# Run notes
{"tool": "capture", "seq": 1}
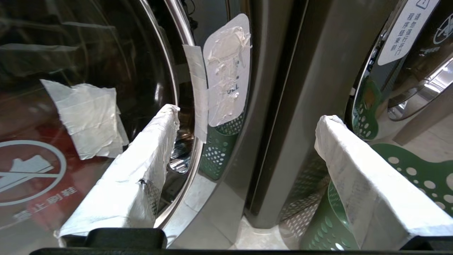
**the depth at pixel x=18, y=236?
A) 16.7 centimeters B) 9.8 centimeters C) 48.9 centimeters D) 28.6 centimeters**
A)

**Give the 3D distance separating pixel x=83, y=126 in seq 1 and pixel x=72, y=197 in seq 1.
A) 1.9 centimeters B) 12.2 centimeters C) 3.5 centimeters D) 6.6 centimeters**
D)

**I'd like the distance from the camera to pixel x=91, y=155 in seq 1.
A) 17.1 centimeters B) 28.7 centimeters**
A)

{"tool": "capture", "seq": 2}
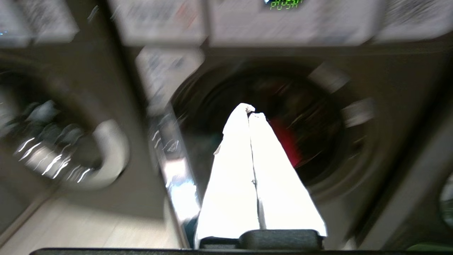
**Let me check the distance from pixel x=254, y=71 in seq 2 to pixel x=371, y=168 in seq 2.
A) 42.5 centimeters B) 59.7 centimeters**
A)

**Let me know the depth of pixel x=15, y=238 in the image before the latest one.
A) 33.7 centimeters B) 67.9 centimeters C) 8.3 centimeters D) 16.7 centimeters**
D)

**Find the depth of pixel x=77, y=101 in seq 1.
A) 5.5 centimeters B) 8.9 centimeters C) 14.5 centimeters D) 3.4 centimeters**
C)

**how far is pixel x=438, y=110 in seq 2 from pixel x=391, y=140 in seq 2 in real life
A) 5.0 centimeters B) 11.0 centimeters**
B)

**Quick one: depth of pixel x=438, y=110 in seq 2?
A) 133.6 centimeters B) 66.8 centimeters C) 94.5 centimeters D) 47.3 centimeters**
D)

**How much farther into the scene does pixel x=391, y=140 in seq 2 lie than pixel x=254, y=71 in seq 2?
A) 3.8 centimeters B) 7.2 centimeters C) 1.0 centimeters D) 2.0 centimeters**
B)

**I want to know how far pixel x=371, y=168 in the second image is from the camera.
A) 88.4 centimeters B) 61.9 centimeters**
B)

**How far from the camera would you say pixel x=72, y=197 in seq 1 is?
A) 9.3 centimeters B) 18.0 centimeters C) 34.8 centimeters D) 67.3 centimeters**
B)

